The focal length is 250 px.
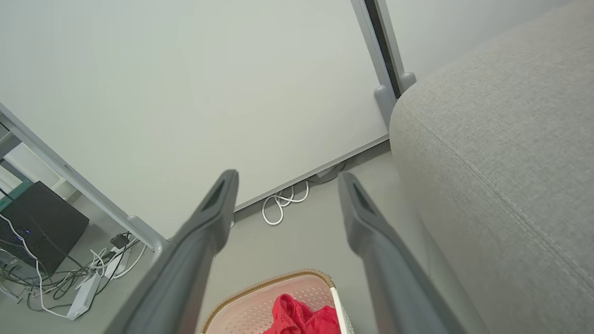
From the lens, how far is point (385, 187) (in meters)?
0.762

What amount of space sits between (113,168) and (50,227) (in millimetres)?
1350

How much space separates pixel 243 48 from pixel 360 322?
0.696 metres

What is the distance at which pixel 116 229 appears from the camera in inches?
57.88

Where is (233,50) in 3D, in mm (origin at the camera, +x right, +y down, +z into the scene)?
(-163, -300, 637)

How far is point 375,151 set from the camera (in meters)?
0.909

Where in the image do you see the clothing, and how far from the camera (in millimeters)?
(297, 327), 412 millimeters

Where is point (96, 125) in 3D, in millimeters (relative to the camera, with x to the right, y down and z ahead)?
(-585, -121, 701)

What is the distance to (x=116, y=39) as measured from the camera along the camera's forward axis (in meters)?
0.591

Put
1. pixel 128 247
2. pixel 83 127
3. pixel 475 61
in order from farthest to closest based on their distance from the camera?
1. pixel 128 247
2. pixel 83 127
3. pixel 475 61

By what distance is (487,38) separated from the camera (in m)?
0.675

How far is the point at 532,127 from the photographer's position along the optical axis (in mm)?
240

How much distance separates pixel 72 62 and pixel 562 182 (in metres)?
0.935

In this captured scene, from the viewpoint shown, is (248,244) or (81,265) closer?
(248,244)

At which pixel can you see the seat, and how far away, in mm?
(519, 163), 229 mm

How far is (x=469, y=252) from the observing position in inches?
10.98

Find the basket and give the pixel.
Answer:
(272, 296)

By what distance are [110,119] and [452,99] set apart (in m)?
0.828

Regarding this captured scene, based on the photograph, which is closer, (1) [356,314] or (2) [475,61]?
(2) [475,61]

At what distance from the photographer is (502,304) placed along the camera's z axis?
23.7 centimetres
